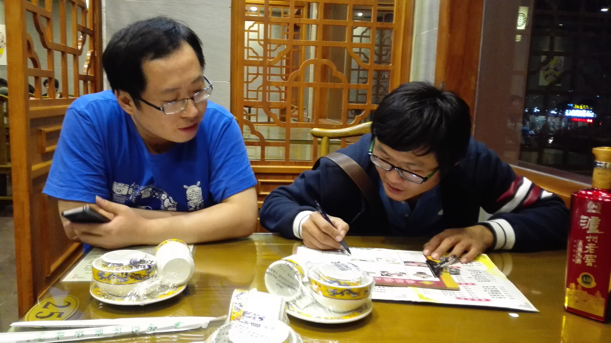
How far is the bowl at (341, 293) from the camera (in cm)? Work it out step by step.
Edge pixels: (308, 276), (374, 283)
True size: about 10.4 cm
Size in pixels = sqrt((374 - 308)^2 + (283 - 276)^2) = 66 px
Focal length: about 450 px
Distance = focal length * true size / size in pixels = 450 * 10.4 / 66 = 70.9 cm
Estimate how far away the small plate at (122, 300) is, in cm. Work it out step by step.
Edge pixels: (89, 289), (180, 293)
True size: about 15.3 cm
Size in pixels = sqrt((180 - 89)^2 + (293 - 289)^2) = 91 px
Distance = focal length * true size / size in pixels = 450 * 15.3 / 91 = 75.7 cm
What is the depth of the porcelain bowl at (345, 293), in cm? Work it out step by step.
Edge pixels: (309, 285), (374, 285)
True size: about 10.0 cm
Size in pixels = 374 - 309 = 65 px
Distance = focal length * true size / size in pixels = 450 * 10.0 / 65 = 69.2 cm
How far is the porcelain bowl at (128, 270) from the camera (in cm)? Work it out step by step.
Edge pixels: (92, 268), (156, 268)
True size: about 10.2 cm
Size in pixels = 156 - 92 = 64 px
Distance = focal length * true size / size in pixels = 450 * 10.2 / 64 = 71.7 cm
